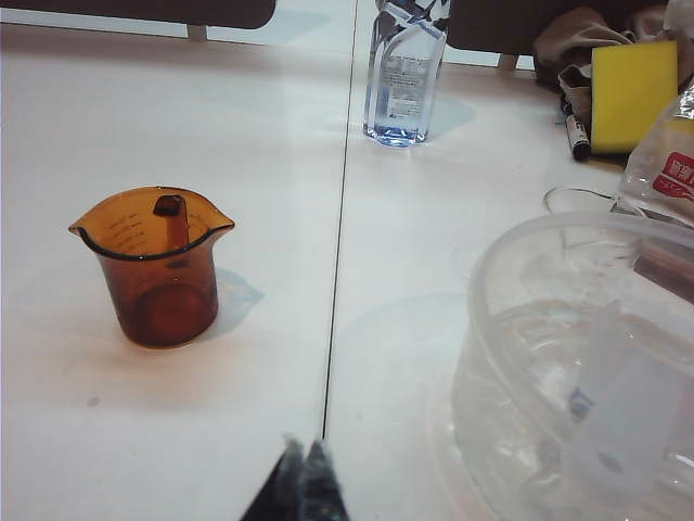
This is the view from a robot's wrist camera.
**If a tape measure were stretched from the yellow sponge near <634, 76> to the small amber measuring cup near <153, 236>, which way would it unroll in the image, right or left?**
left

**After a 90-degree clockwise rotation of the image, is the small amber measuring cup near <153, 236> positioned below or above the yellow sponge near <634, 76>?**
above

**If you set aside whichever of the yellow sponge near <634, 76> and the small amber measuring cup near <153, 236> is farther from the camera, is the yellow sponge near <634, 76> what remains?**
no

**In a depth image where larger numbers mean farther from the camera, which would have the larger value, the small amber measuring cup near <153, 236> or the yellow sponge near <634, 76>?**
the yellow sponge

